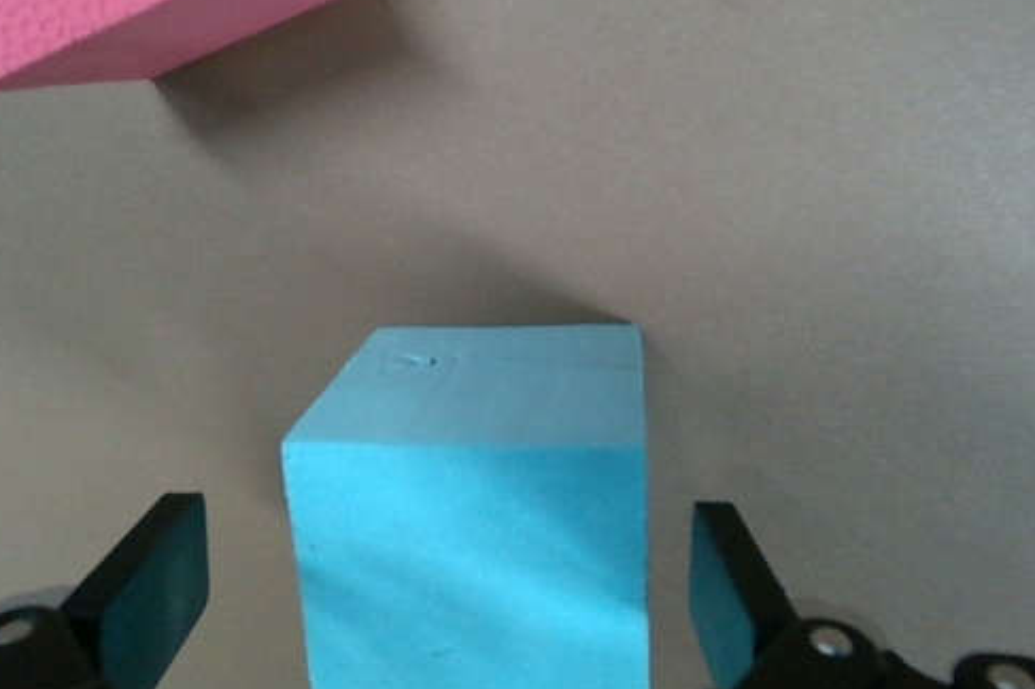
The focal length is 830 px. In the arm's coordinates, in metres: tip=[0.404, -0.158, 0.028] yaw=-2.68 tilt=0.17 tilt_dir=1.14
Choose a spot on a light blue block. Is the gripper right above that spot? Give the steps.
Light blue block: pixel (464, 543)
Where the gripper would land: (450, 541)
Error right in the picture ≈ 0.008 m
Error up in the picture ≈ 0.016 m
Picture right, in the arm's axes = (cos(yaw), sin(yaw)) = (cos(-2.68), sin(-2.68)) = (-0.895, -0.445)
Picture up, in the arm's axes = (-sin(yaw), cos(yaw)) = (0.445, -0.895)
Move = error right × picture right + error up × picture up = 0.008 × (-0.895, -0.445) + 0.016 × (0.445, -0.895) = (0.000, -0.018) m
New position = tip + move = (0.404, -0.158) + (0.000, -0.018) = (0.404, -0.176) m
Distance to move = √(0.000² + (-0.018)²) = 0.018 m
Lined up (within 0.02 m)? 0.018 < 0.02, so yes
